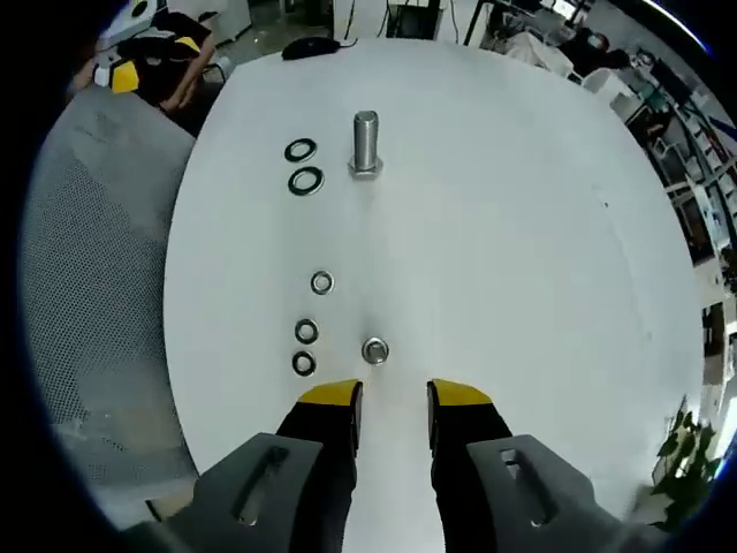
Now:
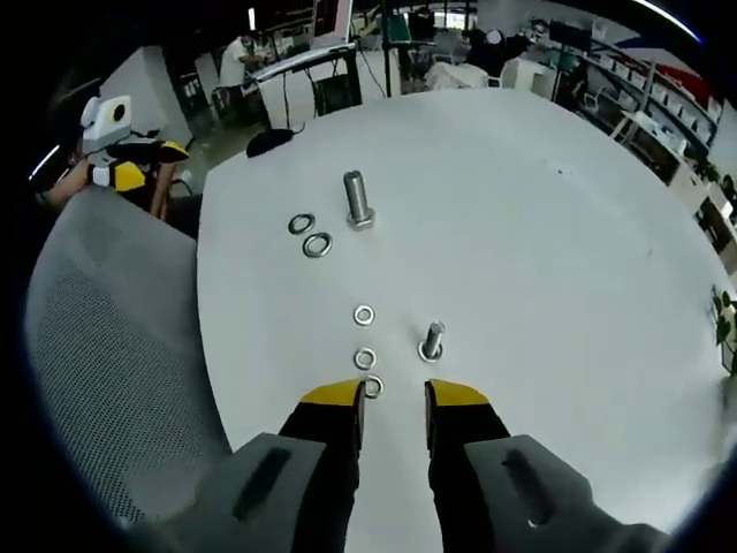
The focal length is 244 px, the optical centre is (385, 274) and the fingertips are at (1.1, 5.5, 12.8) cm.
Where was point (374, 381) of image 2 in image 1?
[308, 357]
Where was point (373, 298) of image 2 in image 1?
[343, 266]
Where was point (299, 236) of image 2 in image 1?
[293, 165]
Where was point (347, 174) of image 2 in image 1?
[361, 114]
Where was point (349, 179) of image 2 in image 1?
[361, 120]
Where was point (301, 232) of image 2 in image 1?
[297, 160]
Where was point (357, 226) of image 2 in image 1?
[357, 174]
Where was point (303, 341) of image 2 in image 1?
[255, 289]
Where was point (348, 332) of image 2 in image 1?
[300, 295]
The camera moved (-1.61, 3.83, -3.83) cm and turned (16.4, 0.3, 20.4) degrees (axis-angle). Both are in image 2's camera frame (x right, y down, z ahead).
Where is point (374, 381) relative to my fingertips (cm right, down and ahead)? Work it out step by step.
In image 1: (308, 357)
Lens distortion: small
Without the rotation = (308, 357) rotated by (-16.4, -0.3, -20.4) degrees = (347, 473)
Shift in y = 473 − 381 = 92 px
Pixels from centre = 473 − 274 = 199 px
Depth = (focal length × move down − pixels from centre × move ahead) ÷ shift = (244 × 3.83 − 199 × (-3.83)) ÷ 92 = (934.52 − (-762.17)) ÷ 92 = 1696.69 ÷ 92 = 18.4 cm
Right of the camera ≈ -0.9 cm
Down from the camera ≈ 8.7 cm
From the fingertips = (right, down, depth) − fingertips = (-0.9, 8.7, 18.4) − (1.1, 5.5, 12.8) = (-2.0, 3.2, 5.6) cm
If I closed now, would that point be between the fingertips? no
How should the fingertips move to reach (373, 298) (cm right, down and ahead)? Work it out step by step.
In image 1: (343, 266)
Lens distortion: small
Without the rotation = (343, 266) rotated by (-16.4, -0.3, -20.4) degrees = (353, 352)
Shift in y = 352 − 298 = 54 px
Pixels from centre = 352 − 274 = 78 px
Depth = (focal length × move down − pixels from centre × move ahead) ÷ shift = (244 × 3.83 − 78 × (-3.83)) ÷ 54 = (934.52 − (-298.74)) ÷ 54 = 1233.26 ÷ 54 = 22.8 cm
Right of the camera = (x − centre x) × depth ÷ focal length = (373 − 385) × 22.8 ÷ 244 = -1.1 cm
Down from the camera = (y − centre y) × depth ÷ focal length = (298 − 274) × 22.8 ÷ 244 = 2.2 cm
From the fingertips = (right, down, depth) − fingertips = (-1.1, 2.2, 22.8) − (1.1, 5.5, 12.8) = (-2.2, -3.3, 10.0) cm
If I closed now, would that point be between the fingertips? no
